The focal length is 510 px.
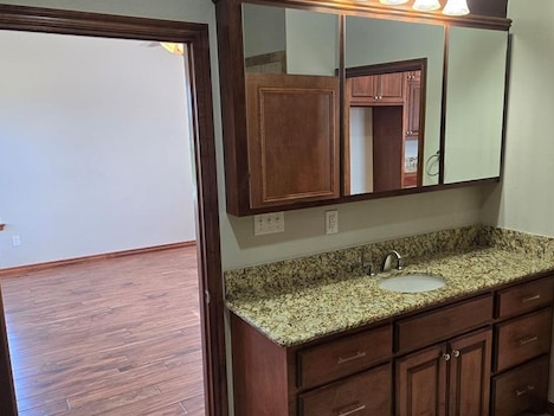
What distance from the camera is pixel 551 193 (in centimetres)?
252

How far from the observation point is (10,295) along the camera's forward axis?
492 cm

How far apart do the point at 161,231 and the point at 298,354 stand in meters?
4.93

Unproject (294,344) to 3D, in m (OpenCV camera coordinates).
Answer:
(0.06, 0.47, 1.75)

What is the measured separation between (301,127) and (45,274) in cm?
448

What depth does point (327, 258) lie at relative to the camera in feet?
7.87

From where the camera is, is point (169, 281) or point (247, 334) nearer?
point (247, 334)

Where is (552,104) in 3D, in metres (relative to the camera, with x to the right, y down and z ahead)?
(1.37, -0.51, 2.45)

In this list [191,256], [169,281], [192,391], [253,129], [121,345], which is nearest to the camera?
[253,129]

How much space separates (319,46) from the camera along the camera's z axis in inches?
81.9

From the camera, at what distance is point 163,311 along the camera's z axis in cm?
443

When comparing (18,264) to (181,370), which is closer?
(181,370)

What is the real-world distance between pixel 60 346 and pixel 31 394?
0.66 m

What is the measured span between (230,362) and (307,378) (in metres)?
0.51

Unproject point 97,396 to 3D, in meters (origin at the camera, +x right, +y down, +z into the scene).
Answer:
(-1.07, 1.13, 3.10)

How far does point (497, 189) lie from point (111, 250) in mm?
4711

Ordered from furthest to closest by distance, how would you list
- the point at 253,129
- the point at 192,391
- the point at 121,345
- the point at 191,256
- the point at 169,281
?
the point at 191,256, the point at 169,281, the point at 121,345, the point at 192,391, the point at 253,129

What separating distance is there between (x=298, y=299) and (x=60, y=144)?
4.46 meters

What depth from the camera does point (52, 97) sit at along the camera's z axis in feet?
18.5

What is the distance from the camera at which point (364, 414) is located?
2.00 m

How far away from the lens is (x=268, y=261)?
2264 millimetres

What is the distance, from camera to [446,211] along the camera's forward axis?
279cm

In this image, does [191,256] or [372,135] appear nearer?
[372,135]
